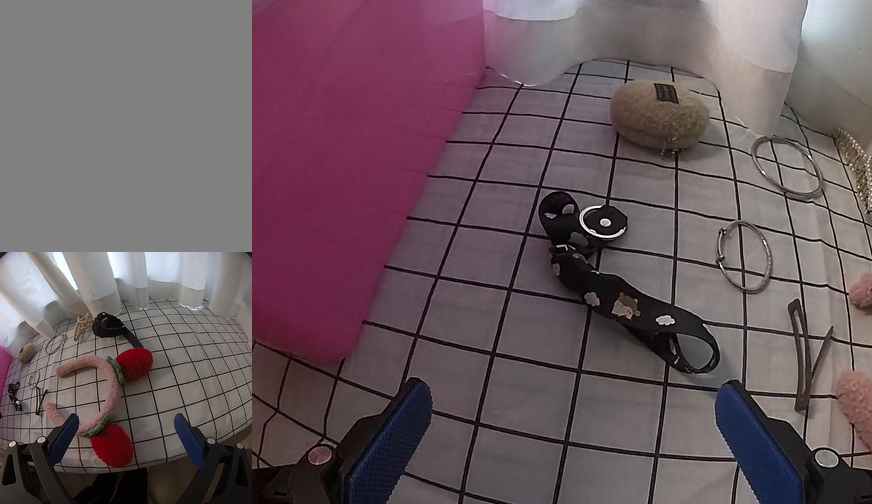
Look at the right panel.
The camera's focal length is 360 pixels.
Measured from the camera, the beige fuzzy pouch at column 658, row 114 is 23 centimetres away.
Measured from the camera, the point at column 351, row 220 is 16 centimetres away.
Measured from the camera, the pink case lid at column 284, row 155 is 10 centimetres away.
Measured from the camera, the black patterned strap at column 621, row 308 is 18 centimetres away.
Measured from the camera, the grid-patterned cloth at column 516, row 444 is 16 centimetres away.
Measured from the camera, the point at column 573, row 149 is 26 centimetres away.
